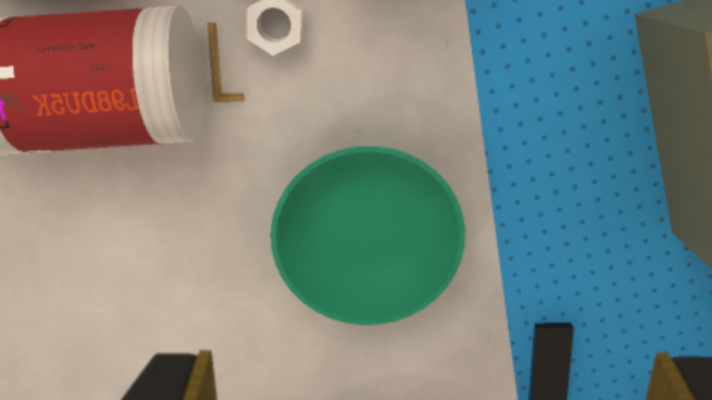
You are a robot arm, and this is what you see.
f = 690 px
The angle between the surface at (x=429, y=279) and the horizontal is 56 deg.
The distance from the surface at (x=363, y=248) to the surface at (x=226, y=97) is 11.0 centimeters.
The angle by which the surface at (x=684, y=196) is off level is 90 deg.
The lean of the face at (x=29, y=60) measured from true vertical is 61 deg.
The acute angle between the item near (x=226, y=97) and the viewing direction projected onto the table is 1 deg.
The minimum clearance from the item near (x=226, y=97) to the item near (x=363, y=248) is 4.8 centimeters.
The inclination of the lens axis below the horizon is 69 deg.
